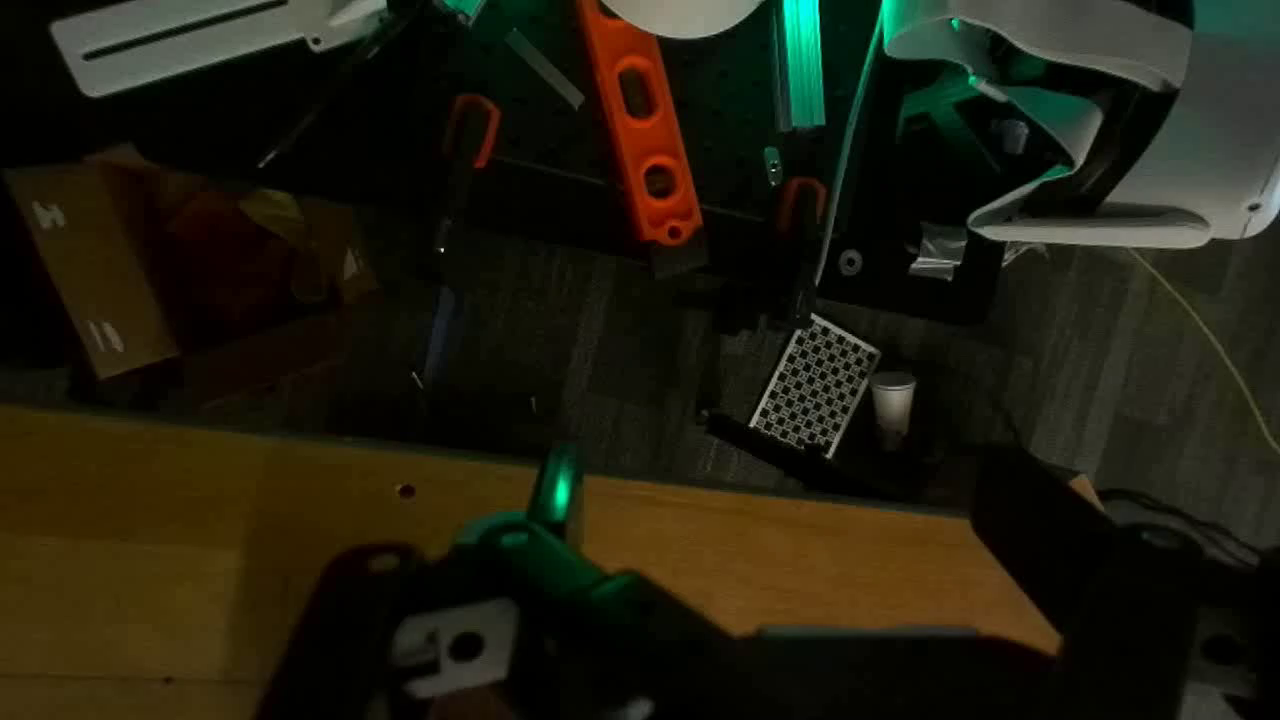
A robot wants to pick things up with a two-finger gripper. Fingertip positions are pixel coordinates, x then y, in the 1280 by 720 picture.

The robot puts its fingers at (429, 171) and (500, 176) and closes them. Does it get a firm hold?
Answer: Yes

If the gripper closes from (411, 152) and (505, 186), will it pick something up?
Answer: Yes

